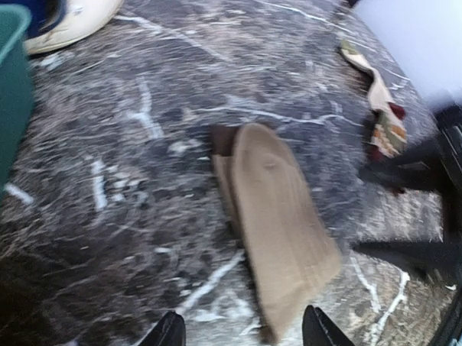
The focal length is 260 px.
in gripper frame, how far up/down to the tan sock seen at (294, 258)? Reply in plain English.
For the arm to point straight at the tan sock seen at (294, 258), its up/down shift in the gripper's frame is 5.3 cm down.
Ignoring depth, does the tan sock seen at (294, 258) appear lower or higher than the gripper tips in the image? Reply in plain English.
In the image, the tan sock seen at (294, 258) appears higher than the gripper tips.
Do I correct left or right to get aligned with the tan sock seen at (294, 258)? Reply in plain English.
Compared with the jaws, the tan sock seen at (294, 258) is off to the right.
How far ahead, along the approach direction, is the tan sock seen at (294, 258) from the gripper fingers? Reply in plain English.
In the gripper's forward direction, the gap from the tips to the tan sock seen at (294, 258) measures 9.9 cm.
